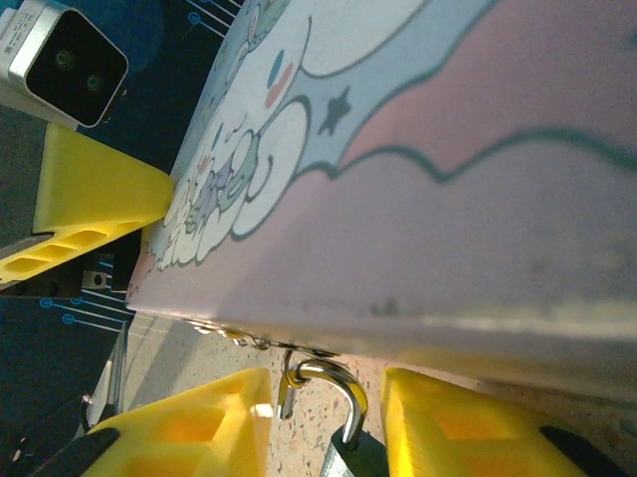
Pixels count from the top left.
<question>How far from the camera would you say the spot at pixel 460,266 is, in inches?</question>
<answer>1.4 inches, roughly.</answer>
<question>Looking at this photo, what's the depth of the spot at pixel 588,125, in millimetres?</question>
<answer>Somewhere near 30 millimetres.</answer>
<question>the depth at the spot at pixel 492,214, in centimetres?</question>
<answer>The depth is 3.4 centimetres.</answer>
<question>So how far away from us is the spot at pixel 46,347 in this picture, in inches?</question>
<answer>25.7 inches.</answer>
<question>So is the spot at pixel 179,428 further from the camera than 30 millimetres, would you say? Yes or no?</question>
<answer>Yes.</answer>
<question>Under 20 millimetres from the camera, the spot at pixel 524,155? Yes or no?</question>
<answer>No.</answer>
